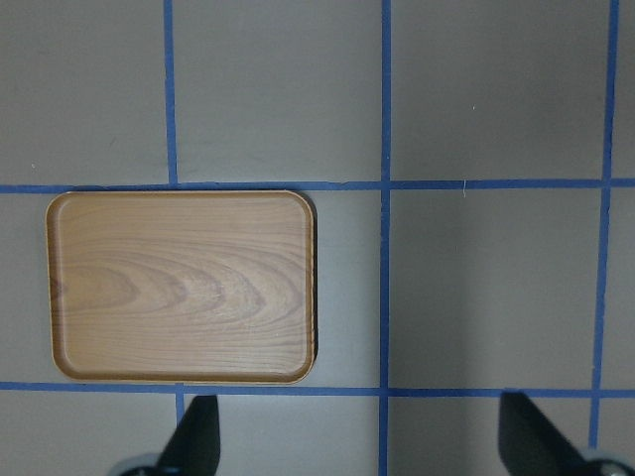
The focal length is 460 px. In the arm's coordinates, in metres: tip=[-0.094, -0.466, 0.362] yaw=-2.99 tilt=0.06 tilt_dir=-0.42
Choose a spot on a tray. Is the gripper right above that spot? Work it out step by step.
Tray: pixel (180, 287)
Going straight down, the gripper lands at: (348, 266)
Offset right in the image ≈ -0.196 m
Offset up in the image ≈ -0.024 m
Image right, in the arm's axes = (cos(yaw), sin(yaw)) = (cos(-2.99), sin(-2.99)) = (-0.989, -0.151)
Image up, in the arm's axes = (-sin(yaw), cos(yaw)) = (0.151, -0.989)
Move = offset right × image right + offset up × image up = -0.196 × (-0.989, -0.151) + (-0.024) × (0.151, -0.989) = (0.190, 0.053) m
New position = tip + move = (-0.094, -0.466) + (0.190, 0.053) = (0.096, -0.413) m
Distance to move = √(0.190² + 0.053²) = 0.197 m
Lined up (within 0.02 m)? 0.197 ≥ 0.02, so no
